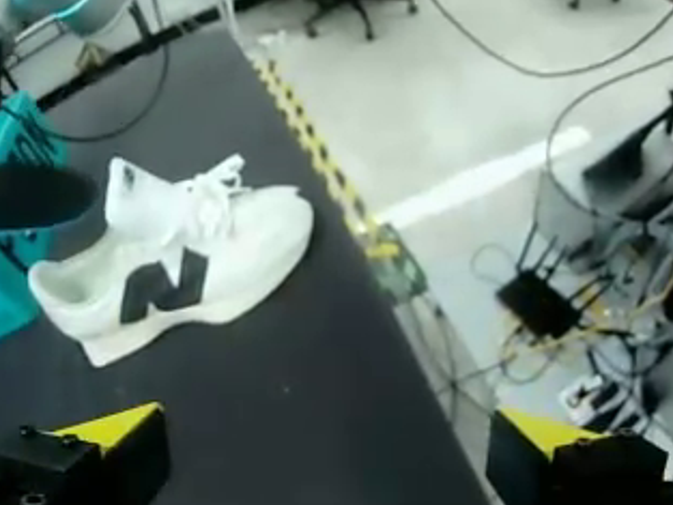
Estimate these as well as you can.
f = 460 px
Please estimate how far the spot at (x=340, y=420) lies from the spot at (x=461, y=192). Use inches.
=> Close to 49.6 inches.
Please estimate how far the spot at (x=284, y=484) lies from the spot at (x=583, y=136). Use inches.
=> Close to 67.1 inches.
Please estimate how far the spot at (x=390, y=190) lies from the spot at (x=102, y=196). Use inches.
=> Close to 43.0 inches.
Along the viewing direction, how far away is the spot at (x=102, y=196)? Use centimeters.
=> I'd say 61.8 centimeters.
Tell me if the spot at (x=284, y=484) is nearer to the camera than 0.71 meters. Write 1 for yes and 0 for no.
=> 1
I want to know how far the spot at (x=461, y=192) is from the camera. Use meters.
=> Roughly 1.490 meters.
